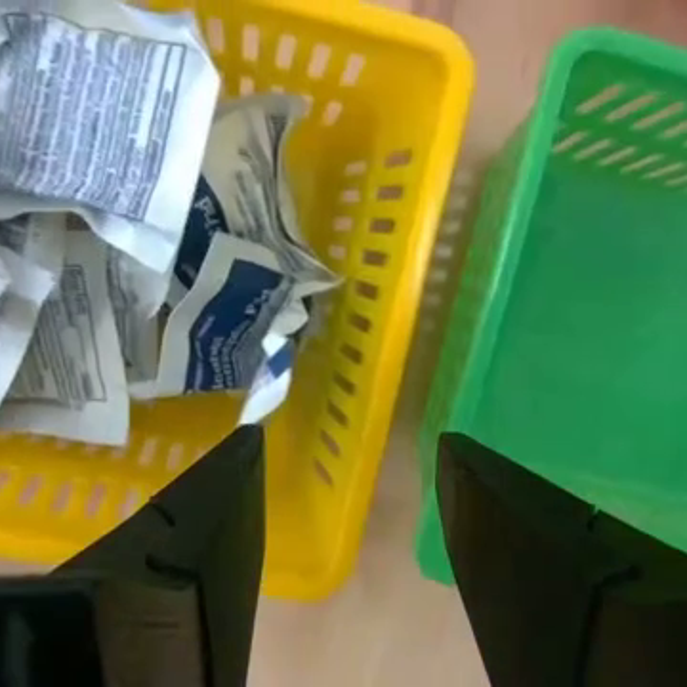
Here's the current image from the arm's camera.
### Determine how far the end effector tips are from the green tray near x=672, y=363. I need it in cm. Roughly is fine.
Something like 14 cm.

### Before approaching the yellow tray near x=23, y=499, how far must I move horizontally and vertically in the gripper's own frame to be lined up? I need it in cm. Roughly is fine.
Move the gripper 7 cm left and 2 cm down.

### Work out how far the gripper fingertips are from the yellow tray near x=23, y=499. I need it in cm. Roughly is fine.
8 cm, roughly.

